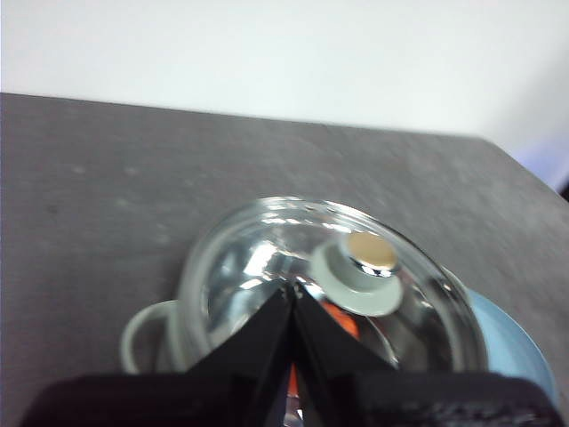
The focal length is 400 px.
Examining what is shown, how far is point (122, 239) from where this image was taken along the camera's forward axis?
474 mm

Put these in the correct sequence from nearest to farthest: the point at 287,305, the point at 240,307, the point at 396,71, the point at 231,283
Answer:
1. the point at 287,305
2. the point at 231,283
3. the point at 240,307
4. the point at 396,71

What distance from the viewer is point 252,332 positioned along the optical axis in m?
0.095

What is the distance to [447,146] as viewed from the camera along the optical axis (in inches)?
39.87

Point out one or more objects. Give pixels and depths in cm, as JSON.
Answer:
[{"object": "lid", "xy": [320, 285], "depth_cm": 27.8}]

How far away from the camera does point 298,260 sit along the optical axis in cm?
40.5

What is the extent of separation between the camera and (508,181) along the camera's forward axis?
3.128 ft

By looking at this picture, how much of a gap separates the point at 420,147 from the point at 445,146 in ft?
0.318

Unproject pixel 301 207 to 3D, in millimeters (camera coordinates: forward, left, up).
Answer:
(387, -10, 6)

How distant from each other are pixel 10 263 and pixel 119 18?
409 millimetres

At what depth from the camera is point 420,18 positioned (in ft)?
2.699

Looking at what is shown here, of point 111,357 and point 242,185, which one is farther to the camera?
point 242,185

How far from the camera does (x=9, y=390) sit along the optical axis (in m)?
0.322

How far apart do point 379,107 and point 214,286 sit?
742 millimetres

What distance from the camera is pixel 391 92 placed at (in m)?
0.929

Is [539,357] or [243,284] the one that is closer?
[243,284]

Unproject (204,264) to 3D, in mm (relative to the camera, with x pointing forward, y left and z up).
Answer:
(314, 67, -39)

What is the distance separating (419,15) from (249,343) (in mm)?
885
